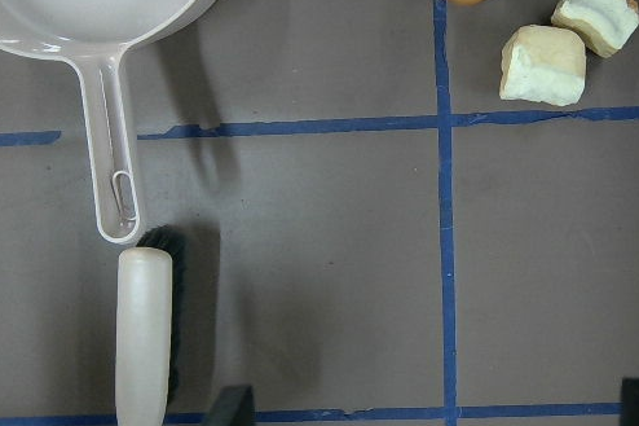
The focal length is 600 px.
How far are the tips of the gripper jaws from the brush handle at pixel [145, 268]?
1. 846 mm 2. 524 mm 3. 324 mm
3
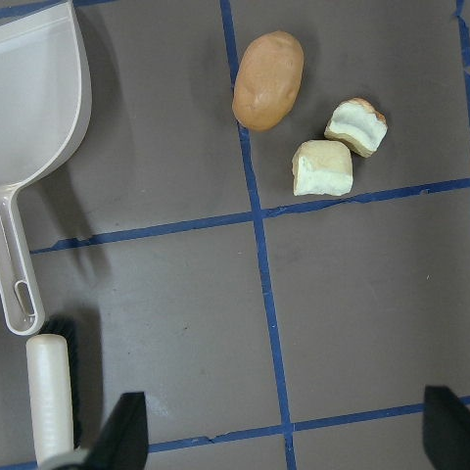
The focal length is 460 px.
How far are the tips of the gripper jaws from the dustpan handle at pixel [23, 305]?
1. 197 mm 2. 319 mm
2
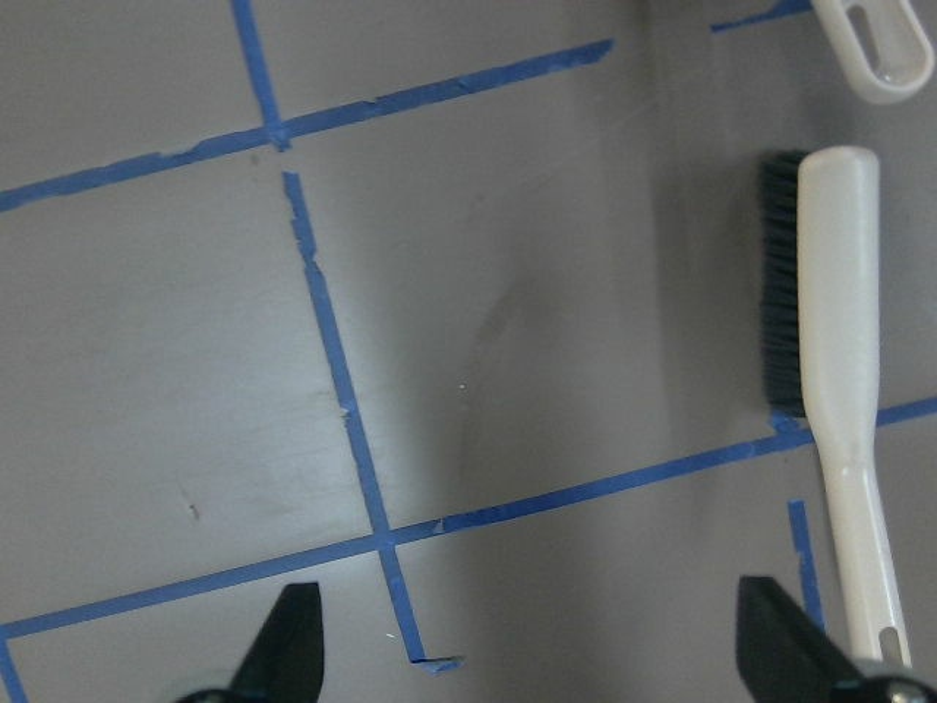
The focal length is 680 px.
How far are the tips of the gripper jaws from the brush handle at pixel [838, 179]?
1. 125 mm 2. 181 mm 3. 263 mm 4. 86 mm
3
